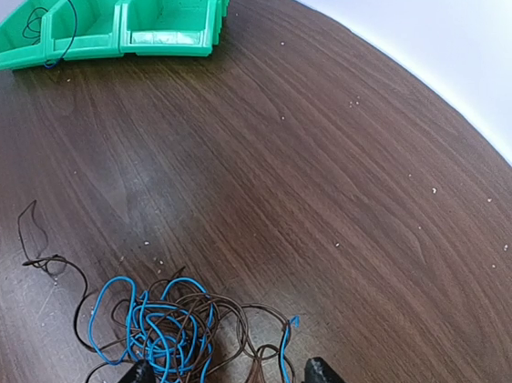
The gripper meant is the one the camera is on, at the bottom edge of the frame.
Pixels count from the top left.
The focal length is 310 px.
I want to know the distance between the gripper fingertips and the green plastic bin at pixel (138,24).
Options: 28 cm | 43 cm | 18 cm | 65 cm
43 cm
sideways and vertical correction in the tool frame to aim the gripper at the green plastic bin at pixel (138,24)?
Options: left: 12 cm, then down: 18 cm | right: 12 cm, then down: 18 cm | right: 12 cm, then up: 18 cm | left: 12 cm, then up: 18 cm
left: 12 cm, then up: 18 cm
